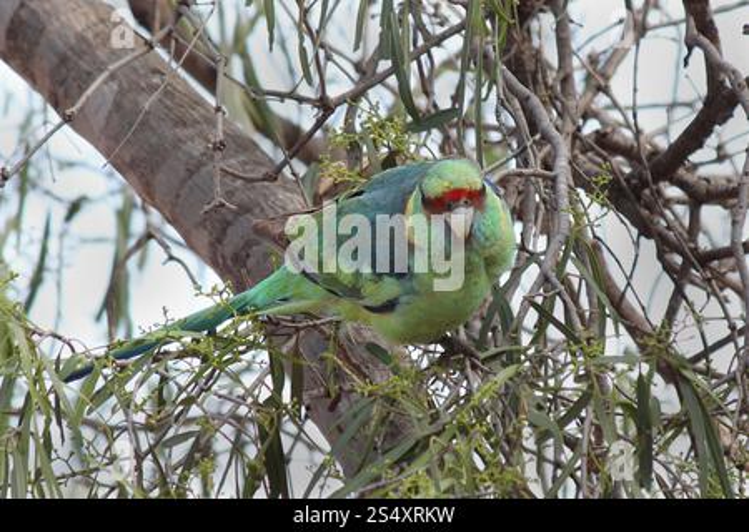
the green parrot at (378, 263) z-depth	1.3 meters
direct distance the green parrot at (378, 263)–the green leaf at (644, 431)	0.3 meters
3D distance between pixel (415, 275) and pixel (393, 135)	0.1 meters
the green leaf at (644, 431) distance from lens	1.1 meters
